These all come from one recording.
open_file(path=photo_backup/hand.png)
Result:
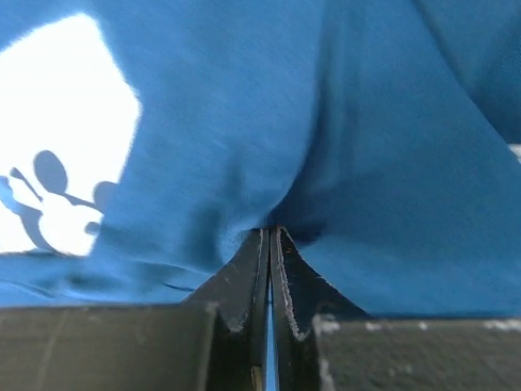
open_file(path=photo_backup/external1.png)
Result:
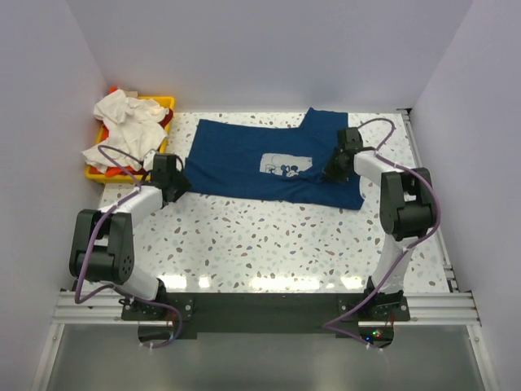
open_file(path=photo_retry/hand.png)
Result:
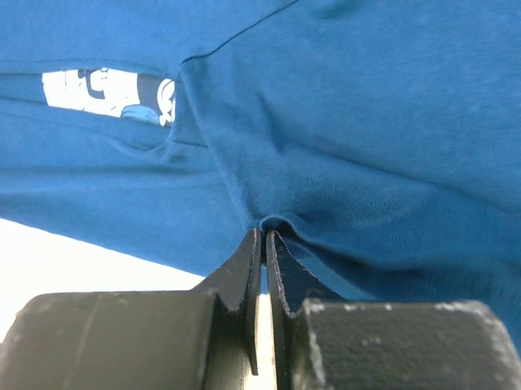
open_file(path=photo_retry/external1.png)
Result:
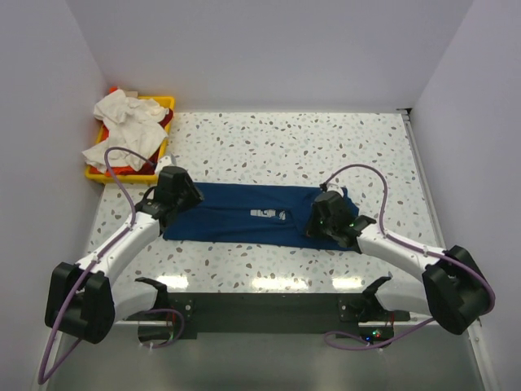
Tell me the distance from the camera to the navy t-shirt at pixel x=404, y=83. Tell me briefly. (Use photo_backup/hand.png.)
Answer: The depth is 116mm.
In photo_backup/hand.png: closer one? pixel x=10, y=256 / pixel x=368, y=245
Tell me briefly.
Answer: Going with pixel x=368, y=245.
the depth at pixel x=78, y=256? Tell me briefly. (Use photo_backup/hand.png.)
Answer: Maybe 216mm.
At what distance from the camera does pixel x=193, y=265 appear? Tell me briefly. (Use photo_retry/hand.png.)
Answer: It's about 206mm away.
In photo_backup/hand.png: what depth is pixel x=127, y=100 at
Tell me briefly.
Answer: It's 160mm away.
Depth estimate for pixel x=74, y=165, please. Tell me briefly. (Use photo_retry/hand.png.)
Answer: 221mm or so.
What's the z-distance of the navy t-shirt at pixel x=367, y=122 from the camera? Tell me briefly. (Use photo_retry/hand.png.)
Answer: Estimated at 143mm.
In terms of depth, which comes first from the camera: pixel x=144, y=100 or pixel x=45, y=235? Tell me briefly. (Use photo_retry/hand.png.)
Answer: Pixel x=144, y=100 is in front.
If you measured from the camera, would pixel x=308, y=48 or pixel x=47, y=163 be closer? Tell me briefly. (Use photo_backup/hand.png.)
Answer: It looks like pixel x=308, y=48 is nearer.
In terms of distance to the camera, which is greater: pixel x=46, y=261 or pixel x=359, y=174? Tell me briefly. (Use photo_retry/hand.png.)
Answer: It's pixel x=46, y=261.
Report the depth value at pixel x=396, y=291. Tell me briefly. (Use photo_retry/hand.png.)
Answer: Around 149mm.
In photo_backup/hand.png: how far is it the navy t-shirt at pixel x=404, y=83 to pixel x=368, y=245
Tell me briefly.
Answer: Around 59mm, point to point.
